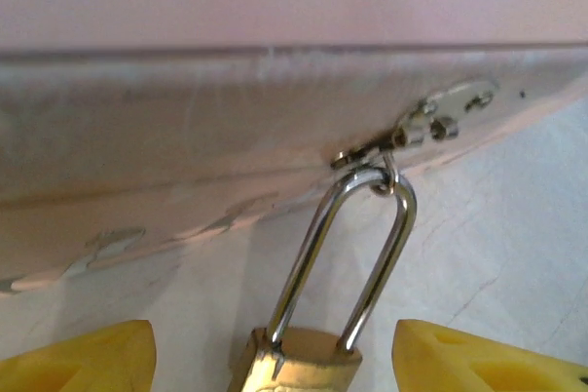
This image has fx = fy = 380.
**With the camera held level facing south, which way from centre lies the hasp near [432, 122], east or west? Answer in JSON.**
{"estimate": "west"}

**Turn the image upside down: which of the small brass padlock near [291, 387] or the hasp near [432, 122] would now appear lower? Answer in JSON.**
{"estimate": "the hasp"}

**Pushing the hasp near [432, 122] from its left side in the image, would it travel toward the middle or the edge of the photo? Answer in JSON.**
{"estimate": "the edge"}

**If this photo were flipped upside down, would the small brass padlock near [291, 387] appear below the hasp near [432, 122]? Answer in JSON.**
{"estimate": "no"}

